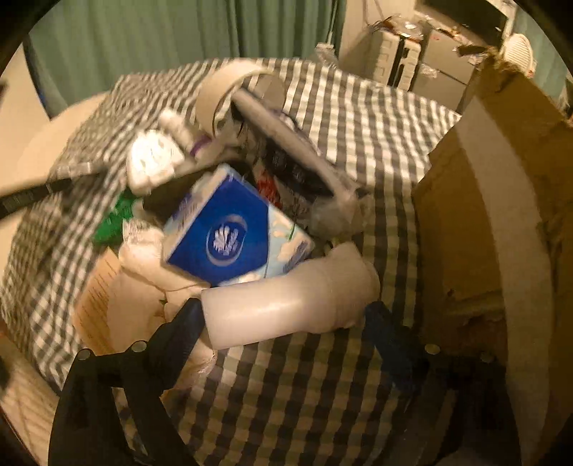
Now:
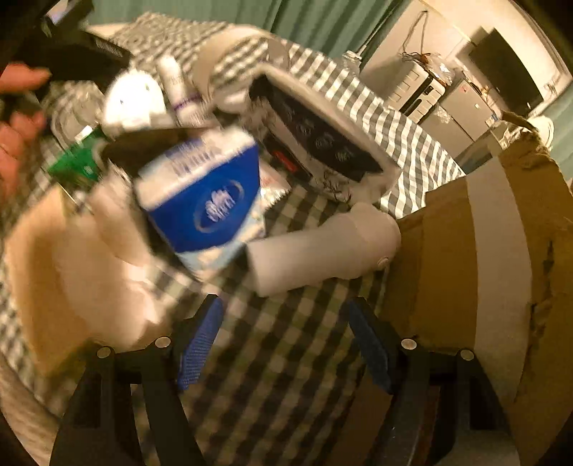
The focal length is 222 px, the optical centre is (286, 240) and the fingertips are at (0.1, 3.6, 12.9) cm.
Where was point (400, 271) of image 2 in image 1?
[428, 238]
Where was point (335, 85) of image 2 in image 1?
[322, 84]
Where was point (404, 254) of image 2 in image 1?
[427, 220]
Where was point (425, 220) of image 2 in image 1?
[434, 181]
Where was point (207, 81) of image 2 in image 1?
[212, 122]
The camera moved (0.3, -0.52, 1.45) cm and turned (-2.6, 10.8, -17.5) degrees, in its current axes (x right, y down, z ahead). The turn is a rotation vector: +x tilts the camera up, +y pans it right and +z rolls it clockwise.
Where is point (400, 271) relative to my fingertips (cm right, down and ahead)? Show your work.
Same point in image 1: (428, 238)
Lens distortion: too large to triangulate
Depth by eye ≈ 14.7 cm
Right of the camera ≈ 8.4 cm
Down from the camera ≈ 2.3 cm
From the fingertips = (right, down, depth) − fingertips = (8.4, 2.3, 14.7) − (0.1, 3.6, 12.9) = (8.3, -1.3, 1.8) cm
Between the fingers? no
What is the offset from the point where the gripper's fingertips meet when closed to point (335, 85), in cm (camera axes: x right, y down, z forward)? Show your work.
Same point in image 1: (322, 84)
Lens distortion: too large to triangulate
Depth by eye ≈ 22.2 cm
Right of the camera ≈ 6.1 cm
Down from the camera ≈ -19.3 cm
From the fingertips = (right, down, depth) − fingertips = (6.1, -19.3, 22.2) − (0.1, 3.6, 12.9) = (6.0, -22.9, 9.3) cm
Between the fingers? no
